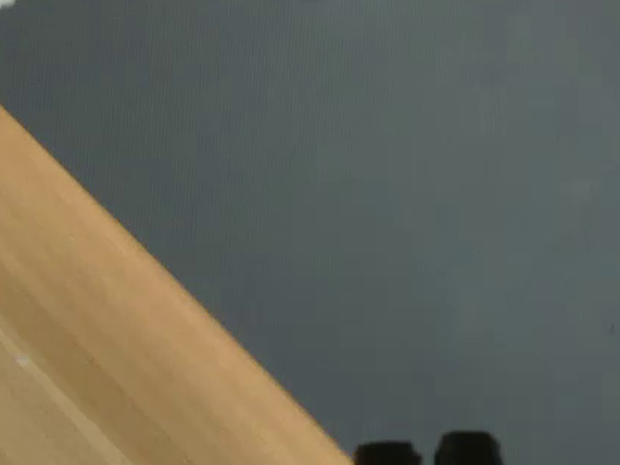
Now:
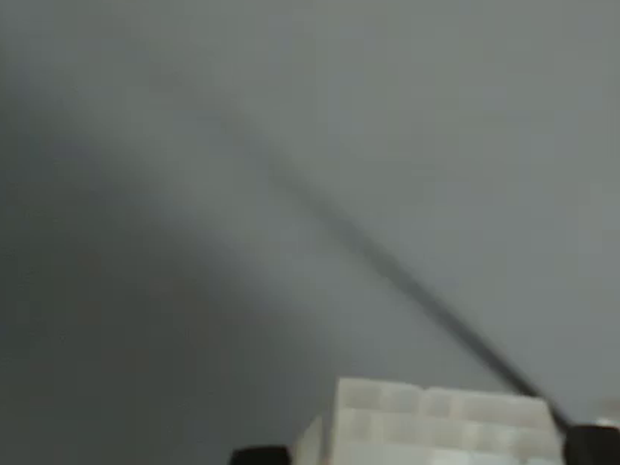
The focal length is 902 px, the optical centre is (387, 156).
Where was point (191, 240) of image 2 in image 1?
out of view
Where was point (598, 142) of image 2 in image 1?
out of view
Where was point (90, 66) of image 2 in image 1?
out of view
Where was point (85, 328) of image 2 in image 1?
out of view
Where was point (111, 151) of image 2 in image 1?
out of view
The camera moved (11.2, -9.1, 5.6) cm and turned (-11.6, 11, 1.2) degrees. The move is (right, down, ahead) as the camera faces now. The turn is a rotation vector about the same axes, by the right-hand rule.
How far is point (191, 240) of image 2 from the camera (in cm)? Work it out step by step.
Same point in image 1: out of view, so can't triangulate
Estimated depth ≈ 23.5 cm
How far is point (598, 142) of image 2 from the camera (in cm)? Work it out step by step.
Same point in image 1: out of view, so can't triangulate
Estimated depth ≈ 25.8 cm
